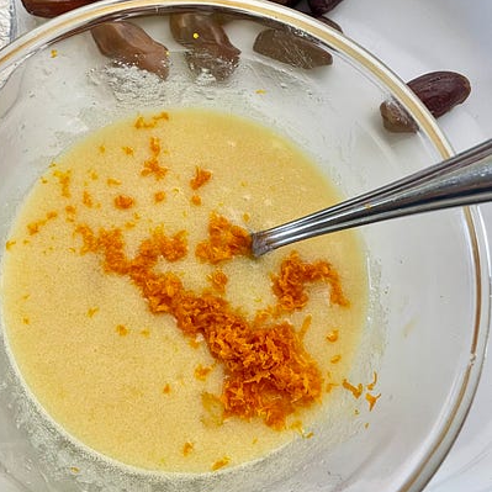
- How broad is the yellow batter? (in cm) Roughly is fine.
= 14
- Depth reading at the yellow batter? (in cm) Roughly is fine.
= 50
